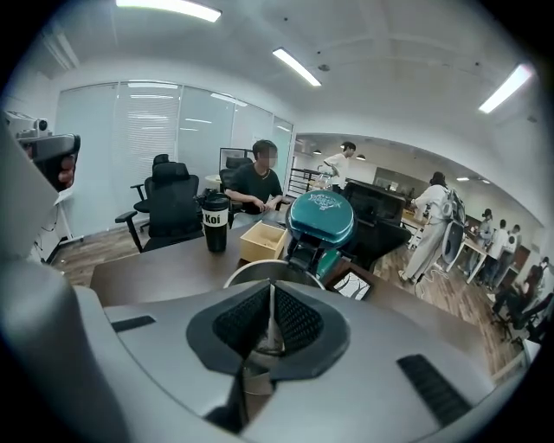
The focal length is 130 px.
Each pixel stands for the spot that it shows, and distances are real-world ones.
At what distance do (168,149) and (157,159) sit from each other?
12.31 inches

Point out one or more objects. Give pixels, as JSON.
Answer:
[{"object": "tea bag", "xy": [270, 322]}]

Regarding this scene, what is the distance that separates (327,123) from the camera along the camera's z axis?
3020 mm

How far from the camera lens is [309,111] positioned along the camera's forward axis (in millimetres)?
3226

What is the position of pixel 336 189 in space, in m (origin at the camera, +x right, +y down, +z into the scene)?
(1.119, -0.533, 2.232)

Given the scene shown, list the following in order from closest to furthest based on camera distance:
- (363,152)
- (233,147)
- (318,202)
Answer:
(318,202), (233,147), (363,152)

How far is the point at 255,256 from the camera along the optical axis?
39.6cm

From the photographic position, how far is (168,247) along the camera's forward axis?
398 millimetres

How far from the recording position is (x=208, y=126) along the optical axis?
202.7cm

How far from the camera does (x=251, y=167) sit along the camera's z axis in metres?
1.13

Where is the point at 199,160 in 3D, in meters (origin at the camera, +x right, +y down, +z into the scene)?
(-1.444, -1.124, 2.186)

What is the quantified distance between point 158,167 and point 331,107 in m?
4.14

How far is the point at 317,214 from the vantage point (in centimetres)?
14.7

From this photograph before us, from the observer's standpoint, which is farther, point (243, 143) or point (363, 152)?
point (363, 152)

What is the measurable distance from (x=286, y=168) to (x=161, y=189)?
359.0 cm

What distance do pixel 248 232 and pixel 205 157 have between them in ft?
8.31

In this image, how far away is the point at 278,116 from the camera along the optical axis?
2.99 m

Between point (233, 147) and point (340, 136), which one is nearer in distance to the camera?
point (233, 147)
